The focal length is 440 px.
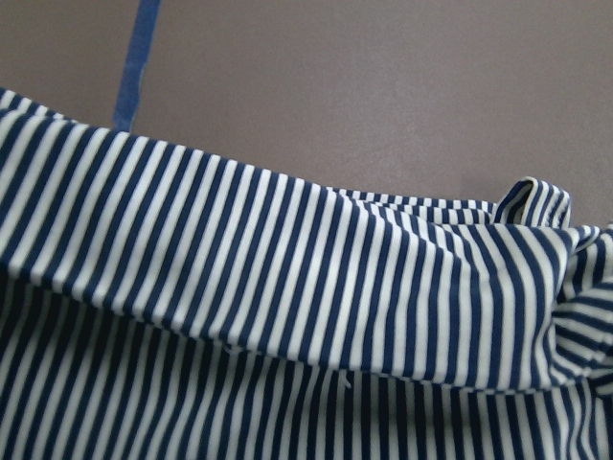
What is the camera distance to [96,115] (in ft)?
0.65

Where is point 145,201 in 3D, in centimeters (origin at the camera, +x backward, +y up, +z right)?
(-14.1, 0.9, -5.2)

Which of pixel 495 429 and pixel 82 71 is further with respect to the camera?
pixel 82 71

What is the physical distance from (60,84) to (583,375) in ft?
0.79

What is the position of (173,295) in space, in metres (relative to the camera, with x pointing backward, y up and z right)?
(-0.138, -0.021, -0.042)

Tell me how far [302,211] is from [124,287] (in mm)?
62

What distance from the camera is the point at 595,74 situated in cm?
25.1

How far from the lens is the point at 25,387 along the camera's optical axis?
0.15 m

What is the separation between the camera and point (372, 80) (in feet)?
0.75

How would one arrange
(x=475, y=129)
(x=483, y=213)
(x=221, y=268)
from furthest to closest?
(x=475, y=129)
(x=483, y=213)
(x=221, y=268)

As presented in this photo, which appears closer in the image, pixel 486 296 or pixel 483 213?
pixel 486 296

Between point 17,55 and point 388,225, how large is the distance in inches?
7.34

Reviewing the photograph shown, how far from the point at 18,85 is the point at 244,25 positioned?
11.0 centimetres

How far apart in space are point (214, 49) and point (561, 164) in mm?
185

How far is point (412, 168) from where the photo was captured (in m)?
0.21

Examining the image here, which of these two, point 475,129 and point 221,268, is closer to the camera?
point 221,268

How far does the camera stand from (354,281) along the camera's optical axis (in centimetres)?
14.7

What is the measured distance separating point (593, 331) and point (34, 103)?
0.22m

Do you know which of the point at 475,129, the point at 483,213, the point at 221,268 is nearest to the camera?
the point at 221,268

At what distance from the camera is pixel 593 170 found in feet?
0.74

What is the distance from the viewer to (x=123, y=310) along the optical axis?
0.447ft

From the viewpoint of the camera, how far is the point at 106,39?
0.699ft

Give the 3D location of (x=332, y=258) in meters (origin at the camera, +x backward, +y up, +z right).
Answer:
(-0.148, -0.010, 0.008)
